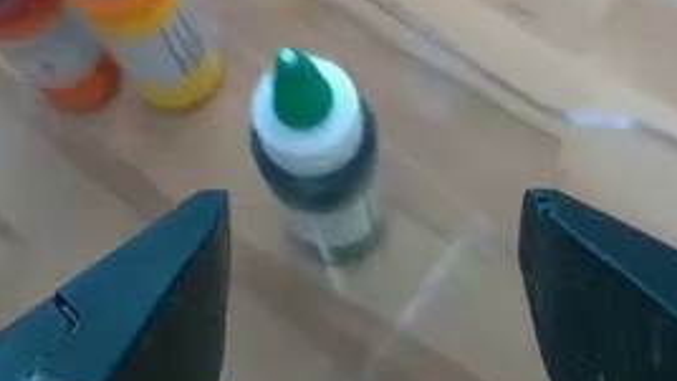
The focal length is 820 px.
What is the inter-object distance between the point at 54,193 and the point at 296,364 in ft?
0.37

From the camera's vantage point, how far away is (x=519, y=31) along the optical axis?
315 mm

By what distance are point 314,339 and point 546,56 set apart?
136 mm

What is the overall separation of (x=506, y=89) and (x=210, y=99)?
0.11 m

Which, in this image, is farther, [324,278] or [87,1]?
[324,278]

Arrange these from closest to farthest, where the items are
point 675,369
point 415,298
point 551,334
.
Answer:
point 675,369
point 551,334
point 415,298

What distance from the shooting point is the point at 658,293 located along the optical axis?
0.254 feet

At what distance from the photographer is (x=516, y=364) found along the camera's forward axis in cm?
27.8

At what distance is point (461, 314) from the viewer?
28.5 centimetres

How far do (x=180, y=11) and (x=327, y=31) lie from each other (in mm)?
75

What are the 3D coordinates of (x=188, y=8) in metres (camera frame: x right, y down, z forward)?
(-0.052, -0.062, 0.276)

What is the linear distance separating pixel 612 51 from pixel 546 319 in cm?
23.2

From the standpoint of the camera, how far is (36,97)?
32.5 cm

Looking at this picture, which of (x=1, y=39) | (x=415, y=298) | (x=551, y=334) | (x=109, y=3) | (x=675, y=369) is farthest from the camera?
(x=415, y=298)

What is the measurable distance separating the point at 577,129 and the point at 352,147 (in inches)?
4.94

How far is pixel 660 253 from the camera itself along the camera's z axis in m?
0.09

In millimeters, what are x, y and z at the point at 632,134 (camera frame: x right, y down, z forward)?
(106, -20, 299)

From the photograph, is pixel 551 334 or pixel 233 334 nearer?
pixel 551 334

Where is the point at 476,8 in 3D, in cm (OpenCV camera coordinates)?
(5.4, -7.2, 32.0)

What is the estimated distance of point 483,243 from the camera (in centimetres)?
29.1

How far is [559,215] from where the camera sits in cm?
9.8

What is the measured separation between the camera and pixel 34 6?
0.25 m
